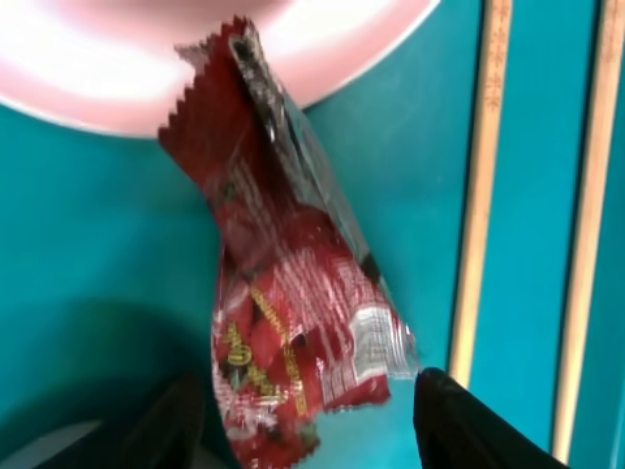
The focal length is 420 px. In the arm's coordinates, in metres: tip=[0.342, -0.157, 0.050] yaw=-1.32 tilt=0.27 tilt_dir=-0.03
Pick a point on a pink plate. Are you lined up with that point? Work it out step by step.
Pink plate: at (70, 59)
Spot straight below the gripper: (300, 325)
Gap right in the image ≈ -0.061 m
Gap up in the image ≈ 0.076 m
Image right, in the arm's axes = (cos(yaw), sin(yaw)) = (cos(-1.32), sin(-1.32)) = (0.248, -0.969)
Image up, in the arm's axes = (-sin(yaw), cos(yaw)) = (0.969, 0.248)
Move = gap right × image right + gap up × image up = -0.061 × (0.248, -0.969) + 0.076 × (0.969, 0.248) = (0.059, 0.078) m
New position = tip + move = (0.342, -0.157) + (0.059, 0.078) = (0.401, -0.079) m
Distance to move = √(0.059² + 0.078²) = 0.098 m
Lined up (within 0.02 m)? 0.098 ≥ 0.02, so no
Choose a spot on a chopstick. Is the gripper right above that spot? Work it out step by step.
Chopstick: at (606, 89)
Spot straight below the gripper: (300, 325)
Gap right in the image ≈ 0.100 m
Gap up in the image ≈ 0.072 m
Image right, in the arm's axes = (cos(yaw), sin(yaw)) = (cos(-1.32), sin(-1.32)) = (0.248, -0.969)
Image up, in the arm's axes = (-sin(yaw), cos(yaw)) = (0.969, 0.248)
Move = gap right × image right + gap up × image up = 0.100 × (0.248, -0.969) + 0.072 × (0.969, 0.248) = (0.095, -0.079) m
New position = tip + move = (0.342, -0.157) + (0.095, -0.079) = (0.437, -0.236) m
Distance to move = √(0.095² + (-0.079)²) = 0.124 m
Lined up (within 0.02 m)? 0.124 ≥ 0.02, so no
